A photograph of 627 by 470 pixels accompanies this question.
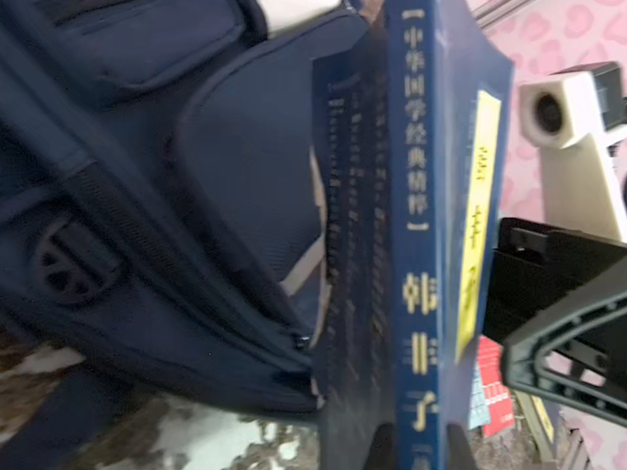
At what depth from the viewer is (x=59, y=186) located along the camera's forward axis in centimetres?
20.8

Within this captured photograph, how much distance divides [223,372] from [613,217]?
0.650 feet

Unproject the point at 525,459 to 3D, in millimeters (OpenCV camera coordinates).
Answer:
(260, 257, 527)

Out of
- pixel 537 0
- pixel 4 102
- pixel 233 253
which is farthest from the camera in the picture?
pixel 537 0

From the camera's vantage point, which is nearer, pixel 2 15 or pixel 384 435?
pixel 384 435

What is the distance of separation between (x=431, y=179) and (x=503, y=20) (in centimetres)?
90.6

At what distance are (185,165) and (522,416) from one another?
1.757 feet

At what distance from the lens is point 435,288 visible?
71 millimetres

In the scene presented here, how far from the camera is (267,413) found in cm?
23.6

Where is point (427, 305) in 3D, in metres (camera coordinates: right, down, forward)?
(0.019, 0.011, 0.072)

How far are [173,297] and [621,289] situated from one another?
0.650 ft

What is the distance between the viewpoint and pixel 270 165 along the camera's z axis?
259 millimetres

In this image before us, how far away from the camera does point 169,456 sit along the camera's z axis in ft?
0.807

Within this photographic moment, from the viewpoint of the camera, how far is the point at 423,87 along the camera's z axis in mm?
67

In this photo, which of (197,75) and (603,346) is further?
(197,75)

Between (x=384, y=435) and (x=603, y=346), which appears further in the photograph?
(x=603, y=346)

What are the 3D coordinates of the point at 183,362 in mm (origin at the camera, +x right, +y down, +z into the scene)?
(-53, 51, 221)

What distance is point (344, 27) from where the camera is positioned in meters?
0.349

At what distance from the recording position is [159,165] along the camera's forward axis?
0.230m

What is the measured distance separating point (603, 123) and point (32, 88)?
24.6 cm

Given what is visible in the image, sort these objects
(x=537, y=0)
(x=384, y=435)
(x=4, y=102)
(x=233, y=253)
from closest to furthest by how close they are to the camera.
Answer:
(x=384, y=435) < (x=4, y=102) < (x=233, y=253) < (x=537, y=0)

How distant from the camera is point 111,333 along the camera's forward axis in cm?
20.8

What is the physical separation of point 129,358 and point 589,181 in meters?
0.218
